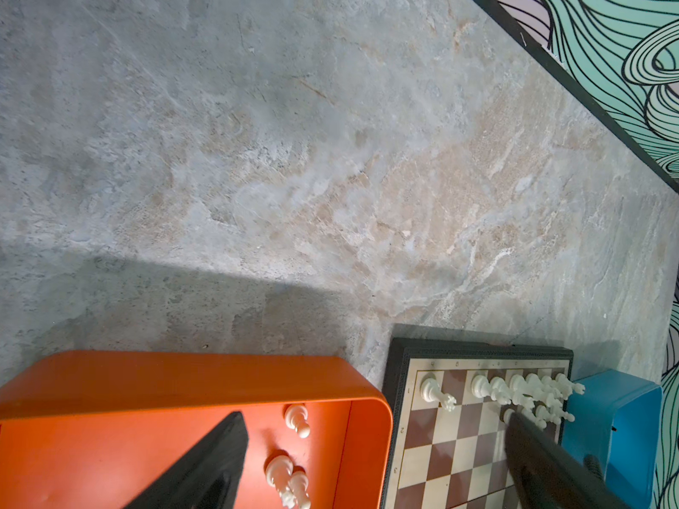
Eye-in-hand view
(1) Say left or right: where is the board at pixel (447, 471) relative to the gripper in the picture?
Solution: right
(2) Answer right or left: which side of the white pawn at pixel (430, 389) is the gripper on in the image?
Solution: left
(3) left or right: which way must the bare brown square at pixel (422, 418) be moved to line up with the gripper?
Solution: left
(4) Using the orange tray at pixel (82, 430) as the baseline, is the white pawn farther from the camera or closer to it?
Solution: farther
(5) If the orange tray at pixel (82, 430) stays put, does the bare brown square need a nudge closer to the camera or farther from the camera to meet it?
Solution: closer
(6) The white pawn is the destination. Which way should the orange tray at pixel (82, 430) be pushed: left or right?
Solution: right
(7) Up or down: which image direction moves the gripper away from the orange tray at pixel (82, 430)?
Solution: up
